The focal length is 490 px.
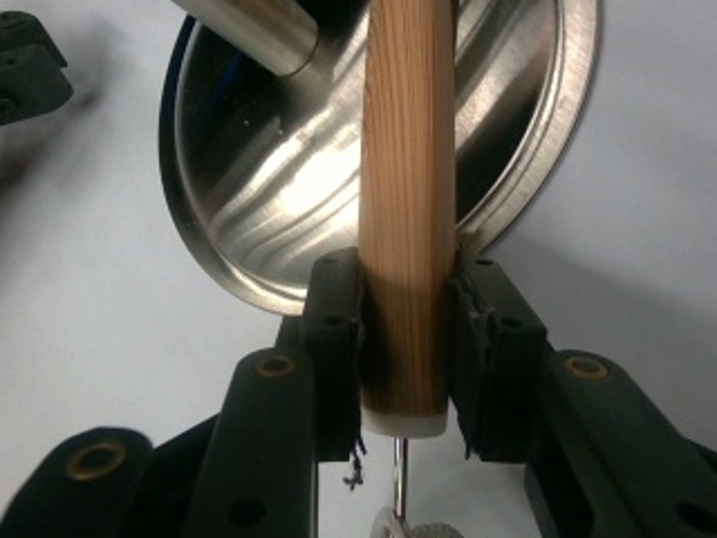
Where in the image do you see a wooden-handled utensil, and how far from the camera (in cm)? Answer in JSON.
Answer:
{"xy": [406, 169], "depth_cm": 9.3}

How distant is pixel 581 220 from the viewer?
0.111 m

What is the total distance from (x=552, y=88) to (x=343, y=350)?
8.2cm

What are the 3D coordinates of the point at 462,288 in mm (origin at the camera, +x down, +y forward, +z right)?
(3, 89, 19)

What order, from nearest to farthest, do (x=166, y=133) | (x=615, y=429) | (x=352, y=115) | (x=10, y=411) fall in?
(x=615, y=429), (x=352, y=115), (x=166, y=133), (x=10, y=411)

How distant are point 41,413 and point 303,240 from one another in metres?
0.148

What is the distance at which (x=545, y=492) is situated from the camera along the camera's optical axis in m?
0.070

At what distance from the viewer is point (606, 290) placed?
10.7 cm

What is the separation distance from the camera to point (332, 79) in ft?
0.474

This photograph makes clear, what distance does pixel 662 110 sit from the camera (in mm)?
106

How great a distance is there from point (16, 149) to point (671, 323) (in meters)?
0.279

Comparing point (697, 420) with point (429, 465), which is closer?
point (697, 420)

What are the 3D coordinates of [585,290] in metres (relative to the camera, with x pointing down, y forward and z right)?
(0.005, 0.109, 0.051)

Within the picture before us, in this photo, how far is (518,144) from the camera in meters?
0.116

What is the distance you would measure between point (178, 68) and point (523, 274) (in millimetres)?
145

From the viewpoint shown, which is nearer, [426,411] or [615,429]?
[615,429]

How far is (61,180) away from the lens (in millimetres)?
214

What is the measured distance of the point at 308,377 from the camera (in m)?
0.070
